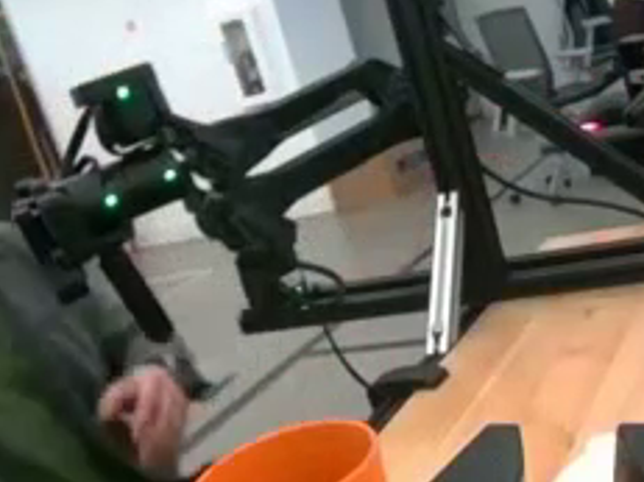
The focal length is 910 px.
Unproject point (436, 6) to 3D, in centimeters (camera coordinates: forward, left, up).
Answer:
(77.0, -9.9, 19.6)

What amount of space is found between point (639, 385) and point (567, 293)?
217mm

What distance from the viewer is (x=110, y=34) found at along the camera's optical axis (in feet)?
17.40

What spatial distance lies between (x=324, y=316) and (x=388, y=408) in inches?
9.46

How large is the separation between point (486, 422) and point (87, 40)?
16.583 ft

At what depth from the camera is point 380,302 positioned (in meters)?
0.86

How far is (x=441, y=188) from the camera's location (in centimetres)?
79.7

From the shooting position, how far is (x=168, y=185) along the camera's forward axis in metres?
0.80

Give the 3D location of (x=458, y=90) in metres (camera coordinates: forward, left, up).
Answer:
(0.784, -0.121, 0.129)

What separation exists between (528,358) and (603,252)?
7.17 inches

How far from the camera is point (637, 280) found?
74.3cm

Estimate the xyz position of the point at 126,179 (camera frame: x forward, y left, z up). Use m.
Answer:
(0.785, 0.152, 0.048)

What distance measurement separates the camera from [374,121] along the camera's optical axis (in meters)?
0.85

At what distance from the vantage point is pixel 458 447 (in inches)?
22.15

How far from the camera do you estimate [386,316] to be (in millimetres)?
877

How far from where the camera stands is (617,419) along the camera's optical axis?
0.52m

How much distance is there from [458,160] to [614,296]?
18.0 centimetres
